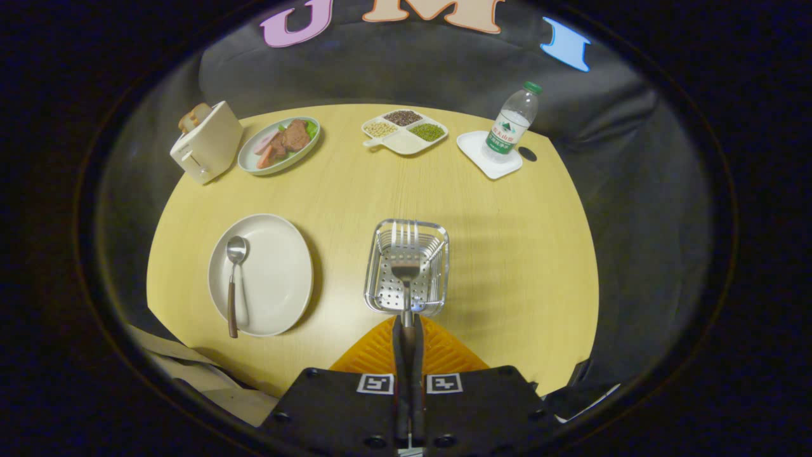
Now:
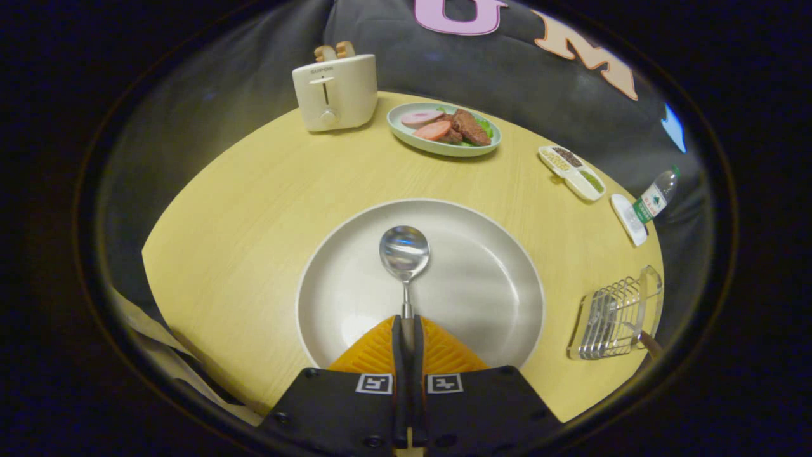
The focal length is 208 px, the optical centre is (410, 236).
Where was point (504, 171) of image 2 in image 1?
[321, 162]
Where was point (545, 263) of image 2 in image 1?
[339, 230]
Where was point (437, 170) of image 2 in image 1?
[269, 186]
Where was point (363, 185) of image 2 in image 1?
[232, 215]
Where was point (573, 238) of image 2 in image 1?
[377, 200]
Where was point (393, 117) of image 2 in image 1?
[244, 155]
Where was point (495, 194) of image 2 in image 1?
[306, 189]
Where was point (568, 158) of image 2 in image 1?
[401, 119]
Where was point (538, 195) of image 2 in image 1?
[346, 173]
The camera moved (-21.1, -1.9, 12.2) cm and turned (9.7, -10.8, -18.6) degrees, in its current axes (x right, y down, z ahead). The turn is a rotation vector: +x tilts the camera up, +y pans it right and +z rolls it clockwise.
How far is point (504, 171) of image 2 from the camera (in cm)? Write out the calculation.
In image 1: (321, 162)
Lens distortion: too large to triangulate
Depth by eye: about 30.0 cm
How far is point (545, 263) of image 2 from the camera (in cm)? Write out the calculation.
In image 1: (339, 230)
Lens distortion: too large to triangulate
Depth by eye: about 20.8 cm
